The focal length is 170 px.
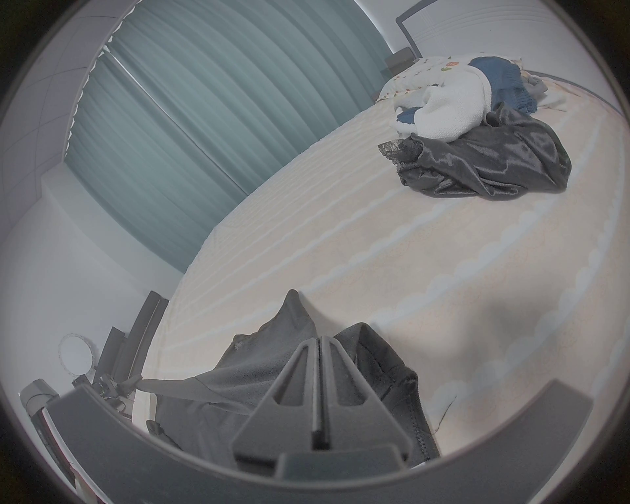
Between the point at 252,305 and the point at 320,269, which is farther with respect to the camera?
the point at 252,305

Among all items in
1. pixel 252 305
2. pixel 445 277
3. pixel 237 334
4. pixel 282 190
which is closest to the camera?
pixel 445 277

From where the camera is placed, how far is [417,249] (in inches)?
6.10

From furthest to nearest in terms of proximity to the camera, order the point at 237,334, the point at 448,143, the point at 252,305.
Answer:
the point at 252,305
the point at 237,334
the point at 448,143

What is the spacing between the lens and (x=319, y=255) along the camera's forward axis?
24.2 cm

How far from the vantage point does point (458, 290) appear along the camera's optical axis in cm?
11.0

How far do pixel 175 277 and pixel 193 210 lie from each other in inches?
49.00

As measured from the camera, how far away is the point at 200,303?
448mm

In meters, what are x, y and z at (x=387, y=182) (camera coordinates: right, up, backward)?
(0.117, 0.111, -0.251)

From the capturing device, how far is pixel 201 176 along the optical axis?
1.280 meters

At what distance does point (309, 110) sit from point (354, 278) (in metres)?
1.403

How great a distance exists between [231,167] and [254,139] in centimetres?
31.1

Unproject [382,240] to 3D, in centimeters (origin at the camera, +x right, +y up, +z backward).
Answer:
(7.9, 1.4, -19.0)

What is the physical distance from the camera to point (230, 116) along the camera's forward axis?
1.010 metres

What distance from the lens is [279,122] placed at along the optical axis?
1.095m

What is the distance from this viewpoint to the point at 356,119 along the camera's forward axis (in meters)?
0.741

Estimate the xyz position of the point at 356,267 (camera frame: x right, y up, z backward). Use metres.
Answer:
(0.048, -0.018, -0.190)

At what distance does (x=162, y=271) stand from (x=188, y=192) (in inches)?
51.38

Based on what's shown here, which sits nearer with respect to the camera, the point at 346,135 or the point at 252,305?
the point at 252,305

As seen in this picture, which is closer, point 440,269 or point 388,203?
point 440,269

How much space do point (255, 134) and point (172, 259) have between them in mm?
1921

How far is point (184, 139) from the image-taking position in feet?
3.436

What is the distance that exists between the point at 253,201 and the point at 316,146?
461 millimetres
